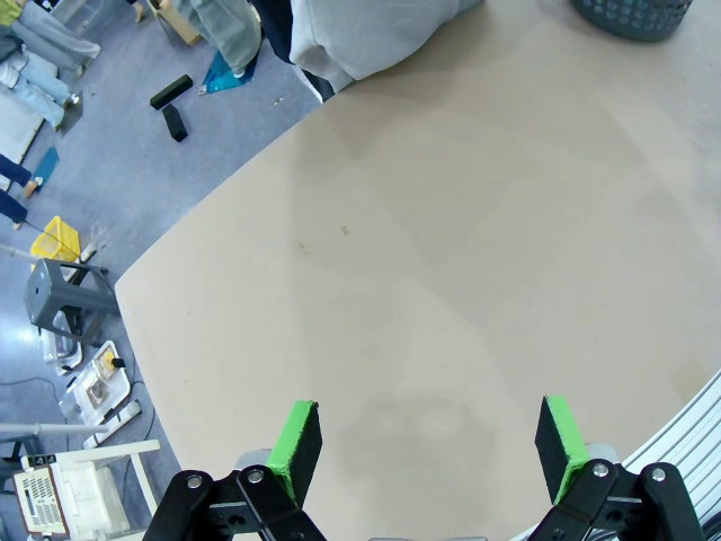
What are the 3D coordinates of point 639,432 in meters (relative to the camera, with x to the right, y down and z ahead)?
(0.292, 0.163, 0.333)

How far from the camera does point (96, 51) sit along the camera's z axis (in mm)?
2485

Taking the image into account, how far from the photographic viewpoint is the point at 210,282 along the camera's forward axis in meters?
0.535

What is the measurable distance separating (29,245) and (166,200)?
1.467 meters

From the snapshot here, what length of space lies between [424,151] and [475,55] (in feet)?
0.561

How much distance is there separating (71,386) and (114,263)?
685mm

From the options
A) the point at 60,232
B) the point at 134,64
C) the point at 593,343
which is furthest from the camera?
the point at 134,64

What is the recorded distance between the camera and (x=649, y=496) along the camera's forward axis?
2.89 inches

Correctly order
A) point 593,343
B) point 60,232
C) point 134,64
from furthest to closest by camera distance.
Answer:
point 134,64 → point 60,232 → point 593,343

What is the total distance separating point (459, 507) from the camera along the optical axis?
1.232 feet

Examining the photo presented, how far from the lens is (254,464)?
105 mm

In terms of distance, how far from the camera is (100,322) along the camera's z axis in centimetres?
173.5

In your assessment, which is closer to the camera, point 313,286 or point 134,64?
point 313,286

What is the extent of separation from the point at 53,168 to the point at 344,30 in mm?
2938

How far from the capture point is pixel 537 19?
47.2 cm

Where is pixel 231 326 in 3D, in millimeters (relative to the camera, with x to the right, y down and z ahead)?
(-166, 65, 508)

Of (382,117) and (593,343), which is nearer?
(593,343)

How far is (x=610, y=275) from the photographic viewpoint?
380mm

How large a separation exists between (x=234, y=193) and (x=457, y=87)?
1.116ft

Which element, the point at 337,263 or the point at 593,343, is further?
the point at 337,263

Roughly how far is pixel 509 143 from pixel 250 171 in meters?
0.351

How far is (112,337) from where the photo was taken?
1689 mm

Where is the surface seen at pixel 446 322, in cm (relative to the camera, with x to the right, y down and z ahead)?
(9.3, 5.0, 42.6)
